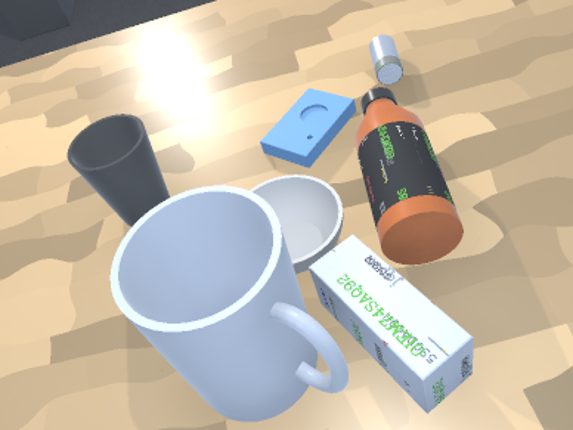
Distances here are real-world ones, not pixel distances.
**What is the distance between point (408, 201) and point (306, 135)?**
15.9 centimetres.

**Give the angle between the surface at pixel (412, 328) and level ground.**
0°.

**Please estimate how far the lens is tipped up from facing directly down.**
43°.

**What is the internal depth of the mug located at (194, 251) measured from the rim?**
12.0 centimetres.

